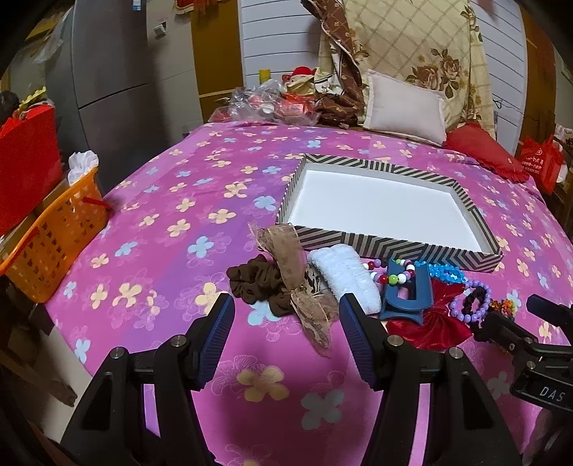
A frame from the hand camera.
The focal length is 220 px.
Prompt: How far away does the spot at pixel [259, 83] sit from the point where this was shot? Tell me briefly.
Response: The range from the camera to the spot at pixel [259, 83] is 41.1 in.

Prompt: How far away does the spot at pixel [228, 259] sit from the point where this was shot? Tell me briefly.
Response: The range from the camera to the spot at pixel [228, 259] is 10.6 in.

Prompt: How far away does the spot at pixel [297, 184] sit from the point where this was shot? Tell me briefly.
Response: The range from the camera to the spot at pixel [297, 184] is 14.3 in.

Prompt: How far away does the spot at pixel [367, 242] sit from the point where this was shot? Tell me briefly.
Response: The range from the camera to the spot at pixel [367, 242] is 9.5 in.

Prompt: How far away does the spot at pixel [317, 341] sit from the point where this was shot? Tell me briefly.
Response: The range from the camera to the spot at pixel [317, 341] is 7.3 in.

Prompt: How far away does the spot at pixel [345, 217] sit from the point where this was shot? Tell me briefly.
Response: The range from the camera to the spot at pixel [345, 217] is 12.6 in.

